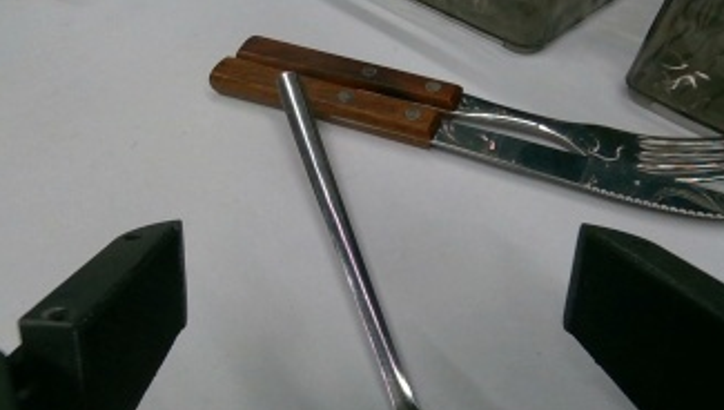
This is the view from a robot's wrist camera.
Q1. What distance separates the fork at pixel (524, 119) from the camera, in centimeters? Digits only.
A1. 18.2

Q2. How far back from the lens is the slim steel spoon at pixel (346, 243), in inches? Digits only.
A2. 6.0

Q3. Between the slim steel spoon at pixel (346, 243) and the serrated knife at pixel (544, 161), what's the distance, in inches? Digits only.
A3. 2.9

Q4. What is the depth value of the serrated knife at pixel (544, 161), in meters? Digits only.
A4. 0.169

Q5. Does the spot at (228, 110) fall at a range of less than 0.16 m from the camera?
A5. No

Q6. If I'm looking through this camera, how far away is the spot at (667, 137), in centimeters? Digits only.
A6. 18.2

